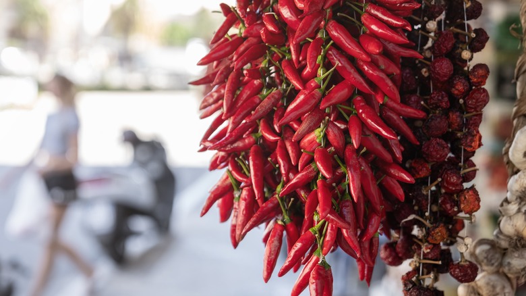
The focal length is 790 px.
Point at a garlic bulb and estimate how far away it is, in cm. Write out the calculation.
Pixel: (487, 255)
Endpoints: (476, 240), (498, 269)
Apparent size = sqrt((498 - 476)^2 + (269 - 240)^2) = 36 px
True size ≈ 4.8 cm
Distance = focal length * true size / apparent size = 790 * 4.8 / 36 = 105.3 cm
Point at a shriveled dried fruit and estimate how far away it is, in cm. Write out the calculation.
Pixel: (463, 271)
Endpoints: (449, 269), (477, 272)
Apparent size = sqrt((477 - 449)^2 + (272 - 269)^2) = 28 px
True size ≈ 3.6 cm
Distance = focal length * true size / apparent size = 790 * 3.6 / 28 = 101.6 cm
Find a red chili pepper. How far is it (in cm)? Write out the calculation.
Pixel: (272, 251)
Endpoints: (265, 282), (279, 223)
Apparent size = sqrt((279 - 265)^2 + (282 - 223)^2) = 61 px
True size ≈ 7.7 cm
Distance = focal length * true size / apparent size = 790 * 7.7 / 61 = 99.7 cm
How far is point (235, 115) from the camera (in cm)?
102.0
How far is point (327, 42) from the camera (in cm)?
98.9
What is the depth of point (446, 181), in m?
1.004
